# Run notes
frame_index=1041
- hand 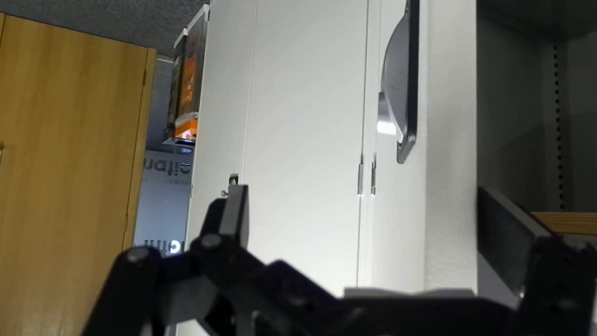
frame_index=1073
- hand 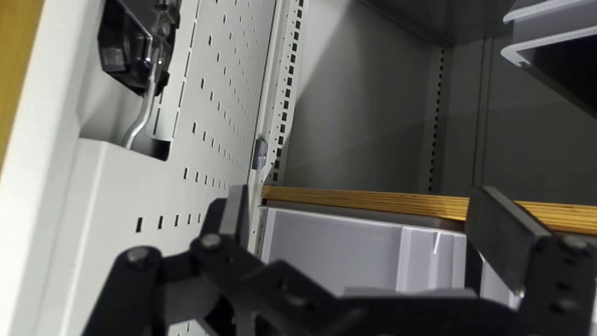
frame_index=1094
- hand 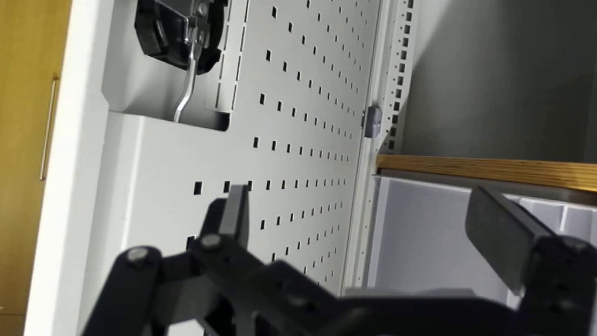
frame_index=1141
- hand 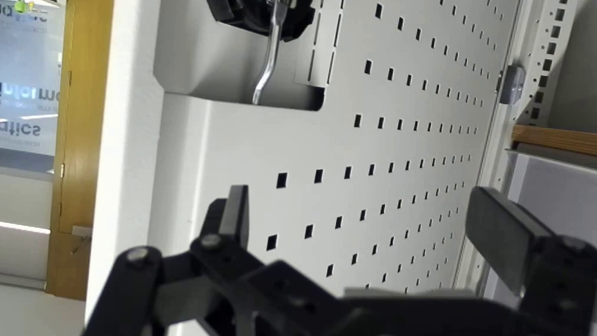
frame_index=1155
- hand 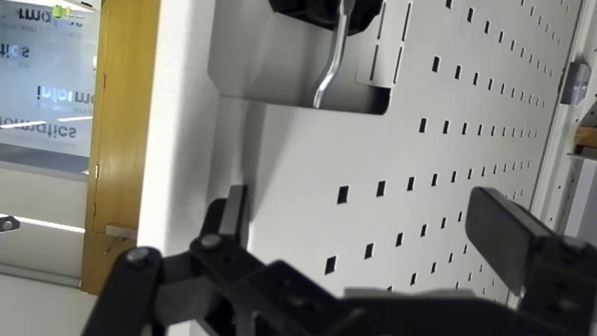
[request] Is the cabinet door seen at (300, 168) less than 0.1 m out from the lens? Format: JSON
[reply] {"answer": false}
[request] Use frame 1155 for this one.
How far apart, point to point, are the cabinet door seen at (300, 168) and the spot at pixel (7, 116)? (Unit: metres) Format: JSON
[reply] {"answer_m": 3.64}
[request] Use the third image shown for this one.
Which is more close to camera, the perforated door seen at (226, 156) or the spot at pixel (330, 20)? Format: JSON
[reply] {"answer": "perforated door seen at (226, 156)"}
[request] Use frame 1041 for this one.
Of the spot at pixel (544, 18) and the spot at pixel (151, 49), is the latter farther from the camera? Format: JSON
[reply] {"answer": true}
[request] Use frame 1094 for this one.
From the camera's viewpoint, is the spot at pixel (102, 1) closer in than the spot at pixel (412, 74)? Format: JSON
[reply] {"answer": true}
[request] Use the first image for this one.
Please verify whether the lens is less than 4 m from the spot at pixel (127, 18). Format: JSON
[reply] {"answer": true}
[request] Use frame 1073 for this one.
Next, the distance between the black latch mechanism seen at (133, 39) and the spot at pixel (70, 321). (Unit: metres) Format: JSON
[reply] {"answer_m": 0.15}
